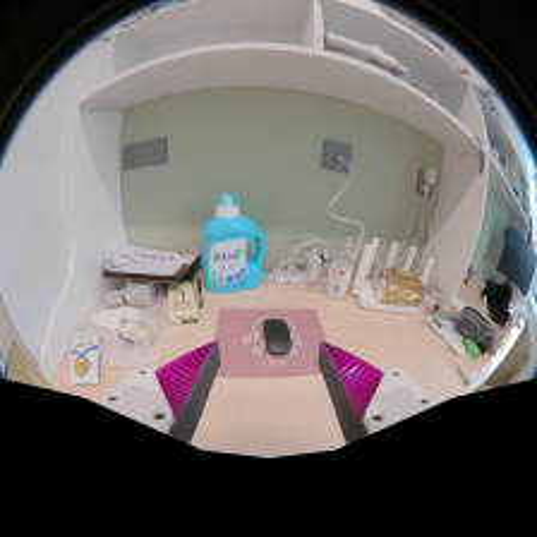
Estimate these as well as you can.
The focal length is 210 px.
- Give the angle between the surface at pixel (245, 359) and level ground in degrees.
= 0
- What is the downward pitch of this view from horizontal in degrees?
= 30
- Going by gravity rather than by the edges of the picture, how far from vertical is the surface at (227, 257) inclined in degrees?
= 3
